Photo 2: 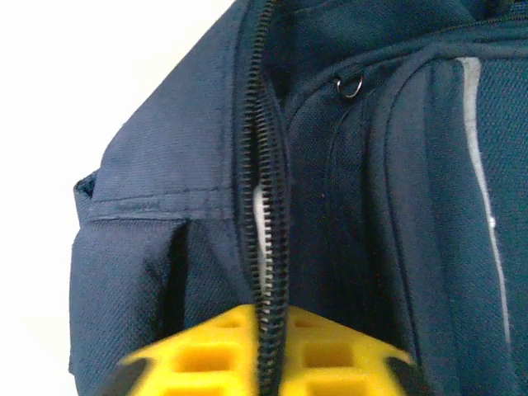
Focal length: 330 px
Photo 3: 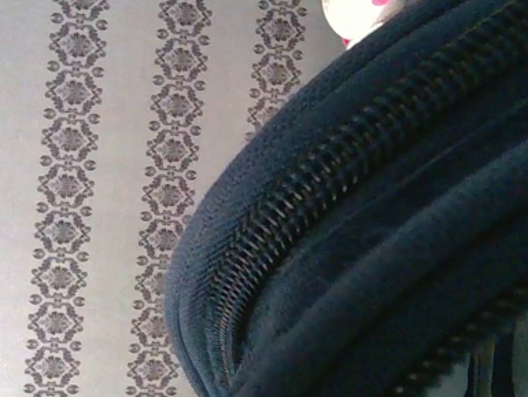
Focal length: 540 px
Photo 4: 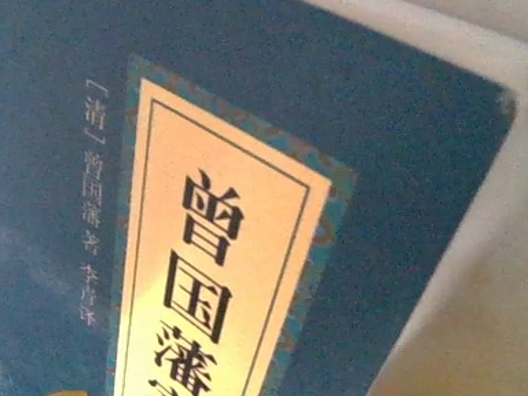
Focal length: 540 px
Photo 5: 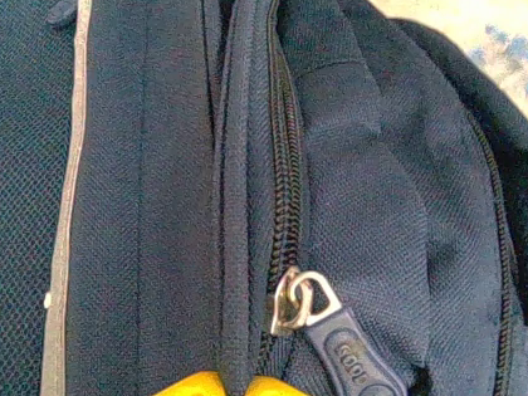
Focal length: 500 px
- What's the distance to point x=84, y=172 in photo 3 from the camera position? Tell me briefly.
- The camera is 68.0 centimetres from point x=84, y=172 in photo 3.
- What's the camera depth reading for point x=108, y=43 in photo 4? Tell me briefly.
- 8.1 centimetres, roughly.
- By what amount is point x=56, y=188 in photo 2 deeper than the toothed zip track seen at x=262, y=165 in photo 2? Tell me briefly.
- Looks like 4.9 centimetres.
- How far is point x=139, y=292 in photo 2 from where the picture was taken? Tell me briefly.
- Around 8.6 centimetres.
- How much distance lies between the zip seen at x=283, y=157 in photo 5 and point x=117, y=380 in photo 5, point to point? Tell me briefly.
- Looks like 6.8 centimetres.
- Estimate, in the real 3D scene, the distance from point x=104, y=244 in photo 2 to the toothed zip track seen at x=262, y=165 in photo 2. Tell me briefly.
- I get 5.3 centimetres.
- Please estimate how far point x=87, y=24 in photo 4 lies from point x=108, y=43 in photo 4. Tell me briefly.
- roughly 0.5 centimetres
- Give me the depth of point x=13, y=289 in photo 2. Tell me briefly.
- About 12.5 centimetres.
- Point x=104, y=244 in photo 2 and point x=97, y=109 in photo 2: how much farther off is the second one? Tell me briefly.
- Roughly 3.8 centimetres.
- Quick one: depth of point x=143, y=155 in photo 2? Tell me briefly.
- About 9.4 centimetres.
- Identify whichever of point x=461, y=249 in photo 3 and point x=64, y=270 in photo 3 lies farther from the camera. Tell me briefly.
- Farther: point x=64, y=270 in photo 3
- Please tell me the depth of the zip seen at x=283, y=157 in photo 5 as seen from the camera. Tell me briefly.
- Roughly 11.5 centimetres.
